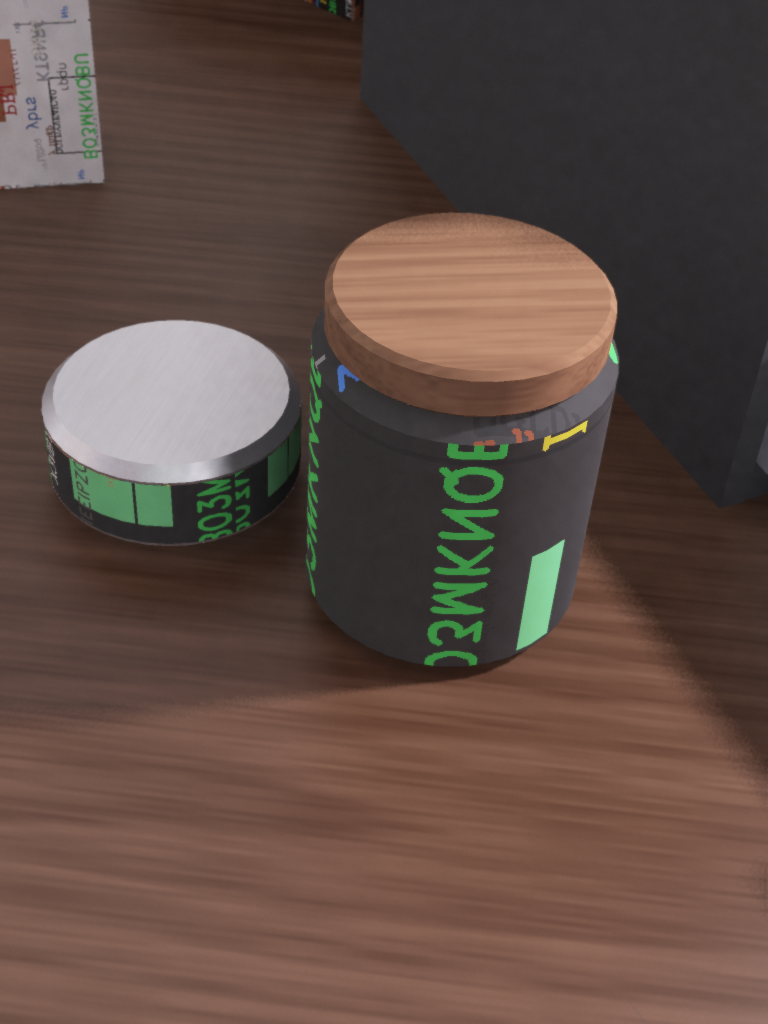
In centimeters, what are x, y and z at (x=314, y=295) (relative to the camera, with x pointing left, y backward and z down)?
(2.8, -57.4, -8.7)

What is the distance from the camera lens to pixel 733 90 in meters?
0.430

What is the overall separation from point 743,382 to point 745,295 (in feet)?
0.095

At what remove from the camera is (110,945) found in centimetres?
35.9

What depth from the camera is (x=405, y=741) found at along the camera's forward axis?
0.411m

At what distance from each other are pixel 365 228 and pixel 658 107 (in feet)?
0.576

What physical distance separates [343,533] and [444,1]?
28.8 cm

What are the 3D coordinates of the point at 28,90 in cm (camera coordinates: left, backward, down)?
(14.8, -59.3, -17.5)

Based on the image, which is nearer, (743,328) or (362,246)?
(362,246)

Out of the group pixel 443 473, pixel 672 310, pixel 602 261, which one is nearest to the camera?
pixel 443 473

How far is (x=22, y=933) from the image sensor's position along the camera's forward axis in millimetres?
360

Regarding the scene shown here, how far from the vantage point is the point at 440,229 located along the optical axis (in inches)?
15.93

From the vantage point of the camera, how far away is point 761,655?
17.43 inches

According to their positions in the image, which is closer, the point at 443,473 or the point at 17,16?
the point at 443,473

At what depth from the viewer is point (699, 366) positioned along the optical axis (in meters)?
0.482

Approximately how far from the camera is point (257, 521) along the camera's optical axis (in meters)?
0.468

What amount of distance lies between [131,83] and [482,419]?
0.410m
